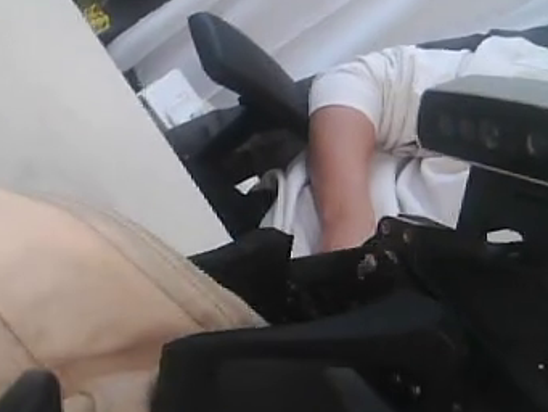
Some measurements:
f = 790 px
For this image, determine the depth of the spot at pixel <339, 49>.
Around 210.9 centimeters
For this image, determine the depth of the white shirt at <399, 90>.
Around 100.6 centimeters
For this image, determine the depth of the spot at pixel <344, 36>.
Around 209.6 centimeters
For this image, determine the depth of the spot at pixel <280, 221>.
Around 91.0 centimeters
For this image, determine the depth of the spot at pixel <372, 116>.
Around 100.2 centimeters
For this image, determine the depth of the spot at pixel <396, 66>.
Around 101.7 centimeters
